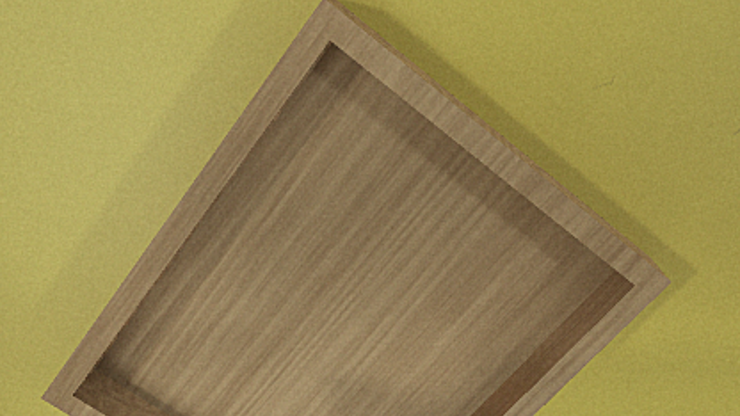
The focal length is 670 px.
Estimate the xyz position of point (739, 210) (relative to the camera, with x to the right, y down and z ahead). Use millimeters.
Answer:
(87, 1, 153)

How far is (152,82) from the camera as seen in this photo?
0.503 feet

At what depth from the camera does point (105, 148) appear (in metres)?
0.16

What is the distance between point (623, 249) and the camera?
0.14 metres

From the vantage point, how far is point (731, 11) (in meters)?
0.14

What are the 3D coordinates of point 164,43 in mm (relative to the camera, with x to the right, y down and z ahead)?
(-45, -36, 151)

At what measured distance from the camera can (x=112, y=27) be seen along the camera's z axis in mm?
150

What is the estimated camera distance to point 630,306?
146 millimetres

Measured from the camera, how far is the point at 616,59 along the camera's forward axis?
14.4cm

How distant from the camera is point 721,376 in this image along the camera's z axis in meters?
0.17

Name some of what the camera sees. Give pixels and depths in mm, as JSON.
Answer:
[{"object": "tray", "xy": [351, 303], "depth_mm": 163}]
